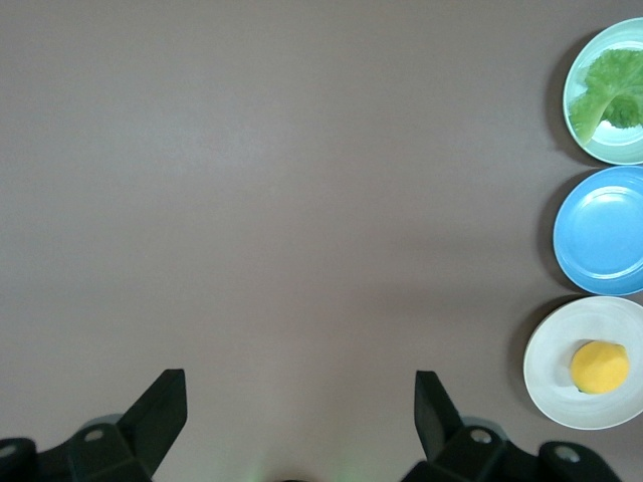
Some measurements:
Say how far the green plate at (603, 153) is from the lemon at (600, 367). Going straight from the green plate at (603, 153) to the lemon at (600, 367) covers 322 mm.
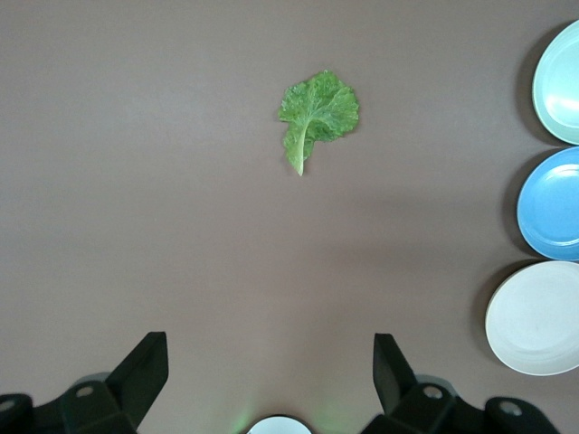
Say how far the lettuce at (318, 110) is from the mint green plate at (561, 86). Going straight from the lettuce at (318, 110) to the mint green plate at (561, 86) covers 395 mm.
